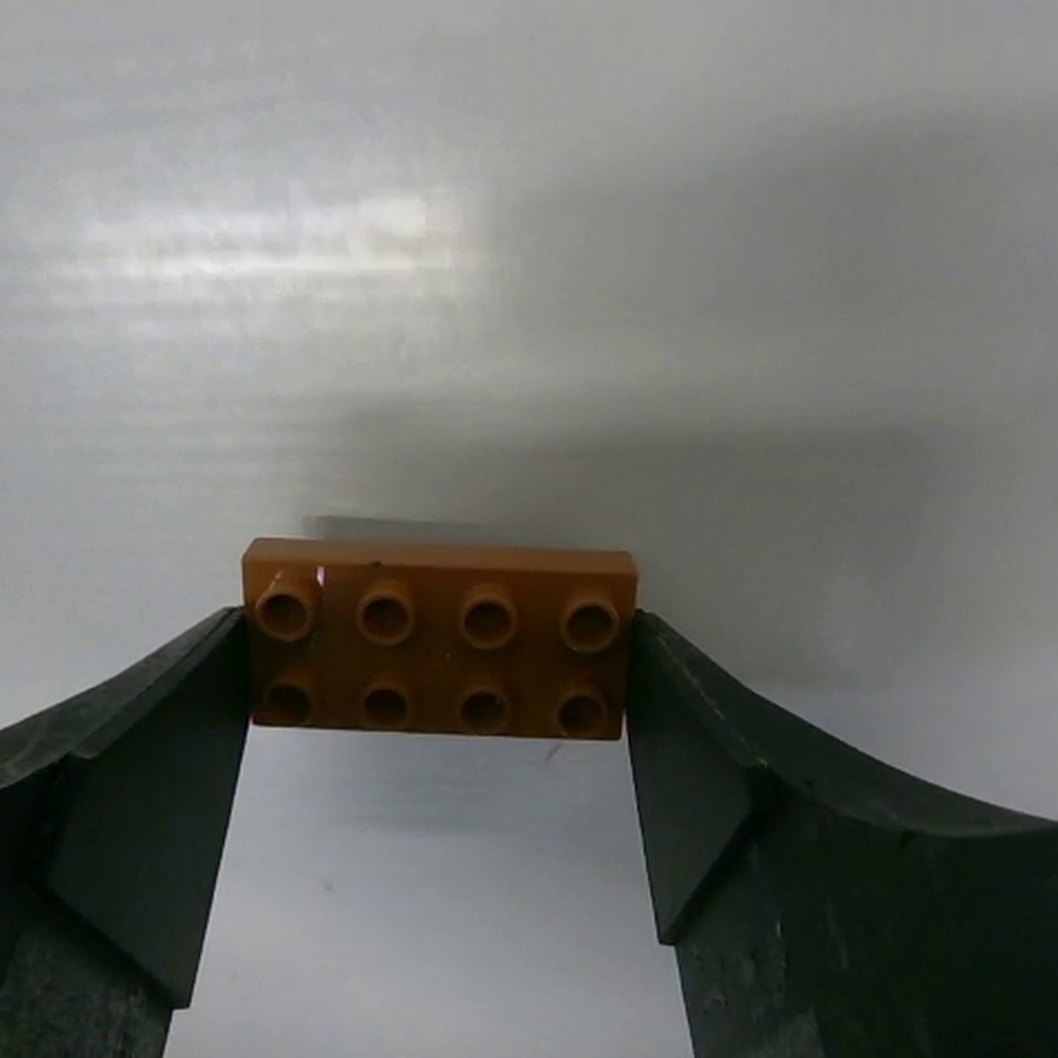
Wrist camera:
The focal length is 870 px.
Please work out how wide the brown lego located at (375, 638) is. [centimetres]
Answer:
About 3.0 cm, judging by the image.
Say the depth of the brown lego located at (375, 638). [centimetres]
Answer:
13.3 cm or so.
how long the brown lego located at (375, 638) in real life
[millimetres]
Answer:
I'd guess 59 mm.
